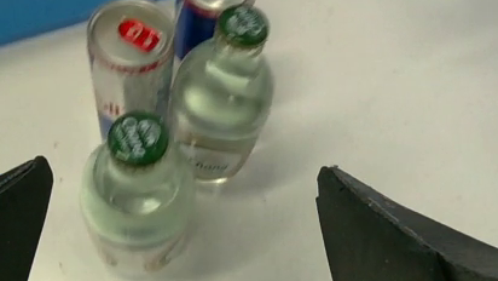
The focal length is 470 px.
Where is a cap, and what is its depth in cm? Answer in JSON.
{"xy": [137, 139], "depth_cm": 20.5}
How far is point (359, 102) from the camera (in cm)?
43.7
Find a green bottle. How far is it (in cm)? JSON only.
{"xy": [137, 196], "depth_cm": 22.7}
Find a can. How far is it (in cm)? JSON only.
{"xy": [128, 30], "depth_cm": 27.6}
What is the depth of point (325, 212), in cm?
14.3
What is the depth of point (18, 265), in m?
0.126
